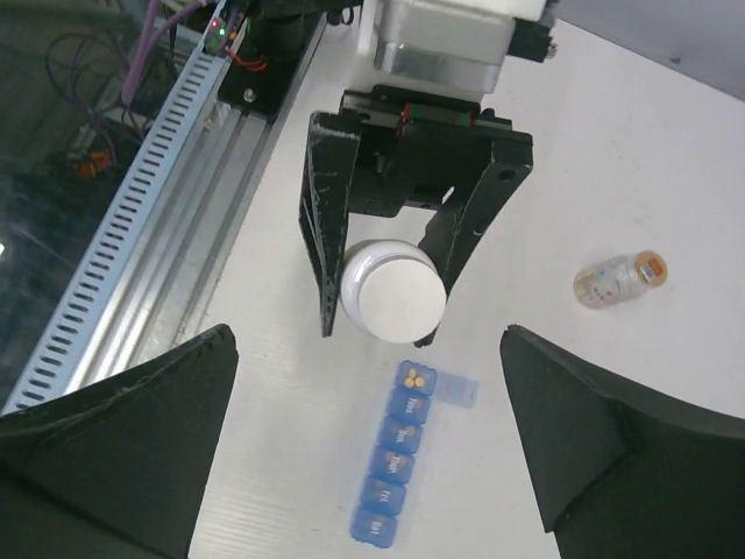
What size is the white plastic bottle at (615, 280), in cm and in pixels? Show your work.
Physical size: about 10.2 cm
Edge pixels: (575, 294), (664, 264)
Apparent size = sqrt((664 - 575)^2 + (294 - 264)^2) = 94 px
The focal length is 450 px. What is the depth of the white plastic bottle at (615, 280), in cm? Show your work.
Depth = focal length * physical size / apparent size = 450 * 10.2 / 94 = 48.8 cm
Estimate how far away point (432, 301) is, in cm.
20.2
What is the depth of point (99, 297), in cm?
43.4
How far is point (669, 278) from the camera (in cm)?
57.7
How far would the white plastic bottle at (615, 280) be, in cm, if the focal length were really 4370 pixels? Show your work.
Depth = focal length * physical size / apparent size = 4370 * 10.2 / 94 = 474.2 cm
